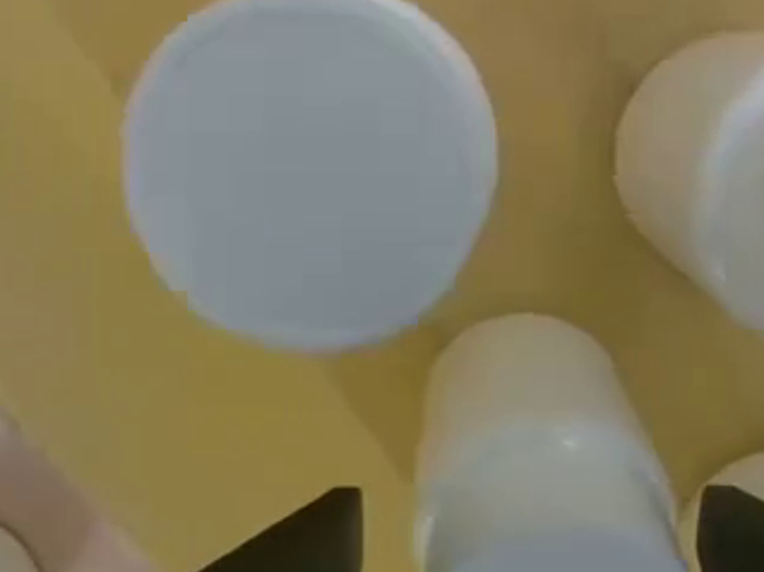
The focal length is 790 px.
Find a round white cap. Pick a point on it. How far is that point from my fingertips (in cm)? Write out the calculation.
Where the fingertips would meet: pixel (537, 517), depth ~ 10.9 cm
Round white cap: pixel (315, 157), depth ~ 7.5 cm
Ahead = object depth - fingertip depth = 7.5 - 10.9 = -3.4 cm
Right of the fingertips ~ -2.4 cm
Down from the fingertips ~ -4.0 cm
Total distance = sqrt(ahead**2 + right**2 + down**2) = sqrt((-3.4)**2 + (-2.4)**2 + (-4.0)**2) = 5.8 cm
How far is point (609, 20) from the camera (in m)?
0.136
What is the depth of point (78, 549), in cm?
17.8
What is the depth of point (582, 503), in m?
0.096
